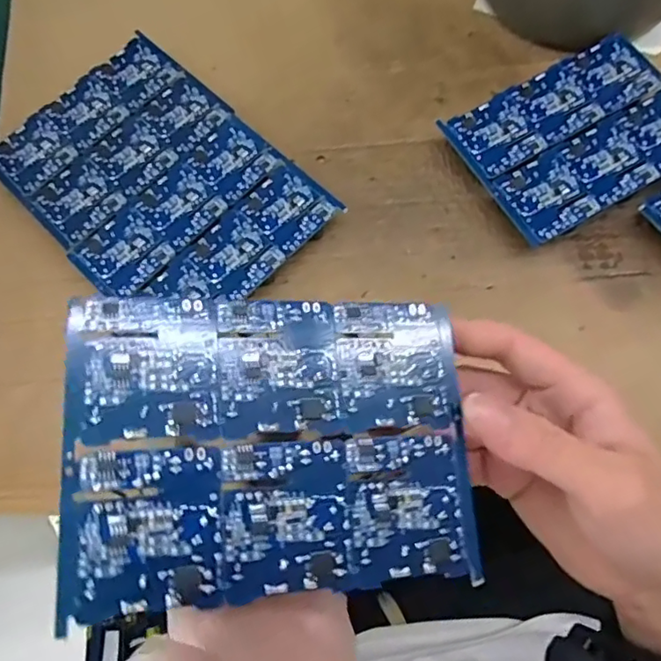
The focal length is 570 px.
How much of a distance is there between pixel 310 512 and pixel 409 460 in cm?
4.0

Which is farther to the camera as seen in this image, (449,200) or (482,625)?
(482,625)

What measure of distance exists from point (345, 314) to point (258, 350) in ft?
0.116

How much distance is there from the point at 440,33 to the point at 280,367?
31.3cm

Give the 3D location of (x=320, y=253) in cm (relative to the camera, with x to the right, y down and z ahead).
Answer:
(-0.6, -4.6, 34.2)

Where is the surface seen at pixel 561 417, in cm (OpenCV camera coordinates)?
(8.9, 3.3, 22.3)

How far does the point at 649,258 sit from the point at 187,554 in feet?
0.992

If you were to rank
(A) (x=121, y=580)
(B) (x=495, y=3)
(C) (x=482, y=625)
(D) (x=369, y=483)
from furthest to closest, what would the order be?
(C) (x=482, y=625) → (B) (x=495, y=3) → (D) (x=369, y=483) → (A) (x=121, y=580)

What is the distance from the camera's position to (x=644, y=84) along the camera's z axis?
35.4cm

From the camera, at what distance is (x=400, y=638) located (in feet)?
1.400

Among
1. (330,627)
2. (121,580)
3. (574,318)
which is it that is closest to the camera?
(121,580)

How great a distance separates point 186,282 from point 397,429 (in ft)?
0.557

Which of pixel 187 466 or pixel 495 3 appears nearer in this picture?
pixel 187 466

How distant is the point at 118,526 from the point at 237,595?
0.041 m

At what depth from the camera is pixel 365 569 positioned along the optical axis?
7.28 inches

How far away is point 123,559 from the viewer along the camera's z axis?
0.163 meters

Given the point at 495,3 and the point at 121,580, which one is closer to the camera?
the point at 121,580

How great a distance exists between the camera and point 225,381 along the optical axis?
0.185 m

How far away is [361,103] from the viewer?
14.74 inches

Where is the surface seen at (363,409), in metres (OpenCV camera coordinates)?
(0.011, 0.027, 0.198)

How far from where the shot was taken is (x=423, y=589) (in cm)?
43.9

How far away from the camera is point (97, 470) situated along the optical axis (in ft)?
0.545

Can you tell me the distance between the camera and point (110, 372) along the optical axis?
0.174 m
